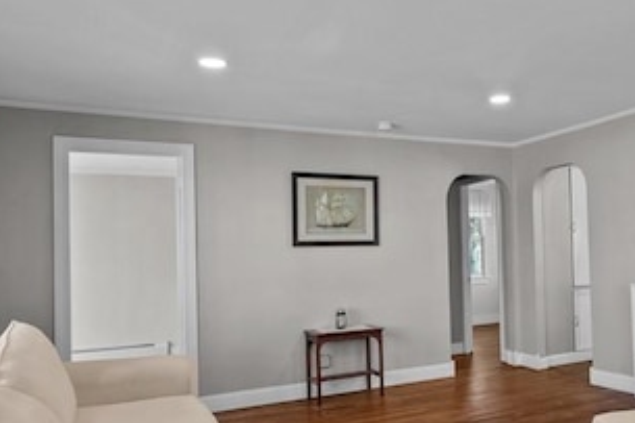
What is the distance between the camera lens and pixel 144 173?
6.75 meters

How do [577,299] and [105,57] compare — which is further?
[577,299]

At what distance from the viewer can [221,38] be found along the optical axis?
3.17 m

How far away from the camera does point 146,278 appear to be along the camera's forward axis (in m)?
6.65

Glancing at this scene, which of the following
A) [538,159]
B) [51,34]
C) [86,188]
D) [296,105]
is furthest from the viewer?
[86,188]

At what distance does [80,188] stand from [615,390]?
18.9ft

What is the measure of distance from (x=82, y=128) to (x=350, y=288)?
244 cm

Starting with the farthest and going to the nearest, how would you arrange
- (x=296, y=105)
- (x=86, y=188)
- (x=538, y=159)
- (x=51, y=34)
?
(x=86, y=188) → (x=538, y=159) → (x=296, y=105) → (x=51, y=34)

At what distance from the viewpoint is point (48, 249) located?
4495mm

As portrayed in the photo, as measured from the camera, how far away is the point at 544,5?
8.18ft

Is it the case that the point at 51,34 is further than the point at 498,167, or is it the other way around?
the point at 498,167

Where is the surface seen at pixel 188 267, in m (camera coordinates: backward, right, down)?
(-4.75, -0.96, 0.47)

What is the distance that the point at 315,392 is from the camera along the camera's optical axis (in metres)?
4.95

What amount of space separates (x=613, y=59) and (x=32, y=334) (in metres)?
3.38

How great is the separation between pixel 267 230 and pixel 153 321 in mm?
2370

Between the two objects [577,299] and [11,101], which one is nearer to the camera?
[11,101]

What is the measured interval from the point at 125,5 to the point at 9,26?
2.32 ft

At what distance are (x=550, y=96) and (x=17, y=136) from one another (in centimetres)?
384

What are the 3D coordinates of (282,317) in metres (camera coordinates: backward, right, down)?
(-4.95, -0.26, 0.94)

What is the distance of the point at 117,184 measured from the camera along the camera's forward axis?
669 centimetres

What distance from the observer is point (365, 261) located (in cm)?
523

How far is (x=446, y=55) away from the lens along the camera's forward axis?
3201 millimetres

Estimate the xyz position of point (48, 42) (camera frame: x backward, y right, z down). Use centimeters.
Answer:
(-337, -133, -86)
